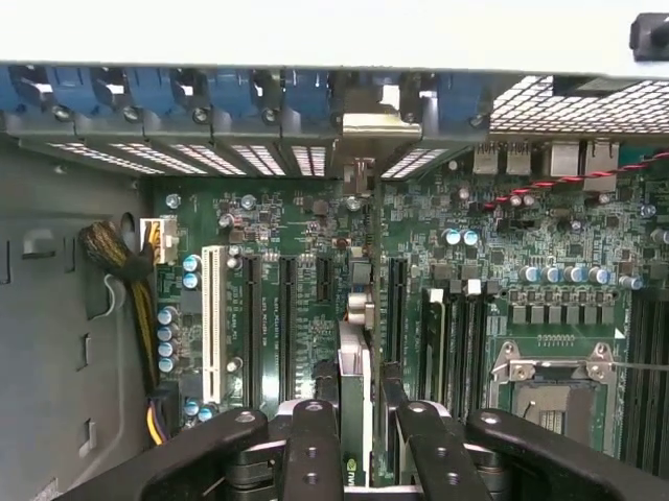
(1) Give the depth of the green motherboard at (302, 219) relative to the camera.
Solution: roughly 0.232 metres
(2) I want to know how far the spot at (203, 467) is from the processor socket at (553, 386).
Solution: roughly 0.221 metres
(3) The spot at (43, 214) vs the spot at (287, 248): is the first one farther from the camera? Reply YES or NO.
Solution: NO
